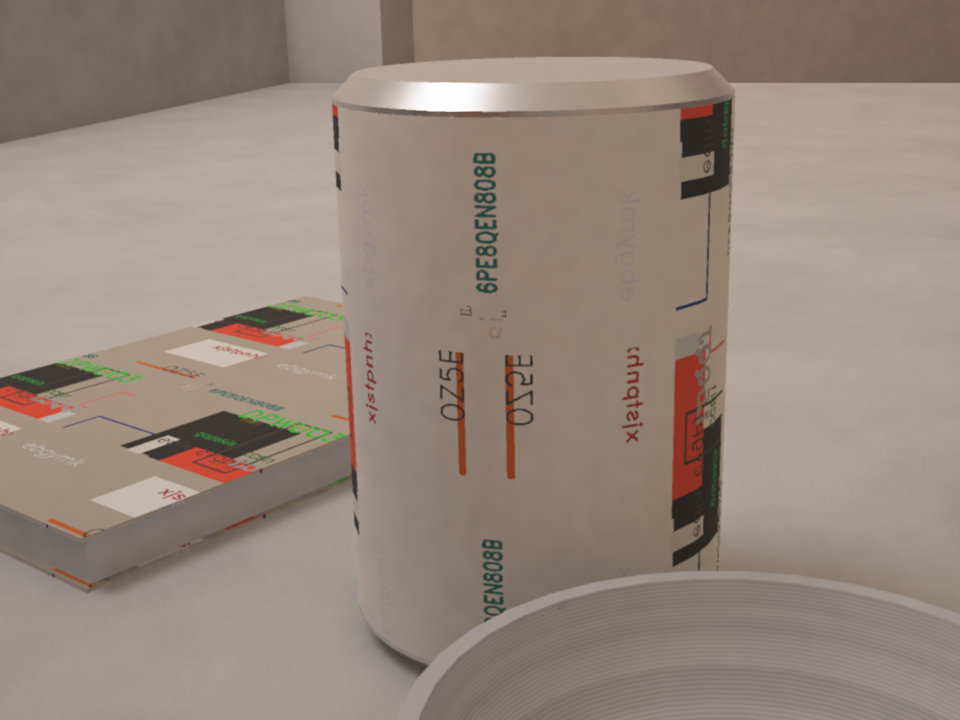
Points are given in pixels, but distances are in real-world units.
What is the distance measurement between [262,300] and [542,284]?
33.6 centimetres

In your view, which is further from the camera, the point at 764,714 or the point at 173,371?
the point at 173,371

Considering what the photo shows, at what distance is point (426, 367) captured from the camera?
0.224 meters

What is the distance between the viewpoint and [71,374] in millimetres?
395

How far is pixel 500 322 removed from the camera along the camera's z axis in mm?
216

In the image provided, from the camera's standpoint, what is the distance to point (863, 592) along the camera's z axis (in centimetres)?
20.6

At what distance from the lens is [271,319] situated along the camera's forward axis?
0.453 meters

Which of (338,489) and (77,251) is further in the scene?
(77,251)

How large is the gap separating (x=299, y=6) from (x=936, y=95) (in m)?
0.764

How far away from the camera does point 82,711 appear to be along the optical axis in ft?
0.775

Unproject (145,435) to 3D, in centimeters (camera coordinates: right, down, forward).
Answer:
(-8.8, 2.0, 34.0)

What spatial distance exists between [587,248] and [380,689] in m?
0.092

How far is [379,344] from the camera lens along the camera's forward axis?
9.07 inches

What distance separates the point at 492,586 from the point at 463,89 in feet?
0.284

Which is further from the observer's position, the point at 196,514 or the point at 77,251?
the point at 77,251

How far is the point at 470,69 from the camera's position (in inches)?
9.49

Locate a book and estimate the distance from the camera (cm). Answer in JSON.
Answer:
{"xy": [172, 440], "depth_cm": 33.6}

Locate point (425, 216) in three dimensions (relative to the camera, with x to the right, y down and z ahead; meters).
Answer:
(-0.009, -0.024, 0.216)
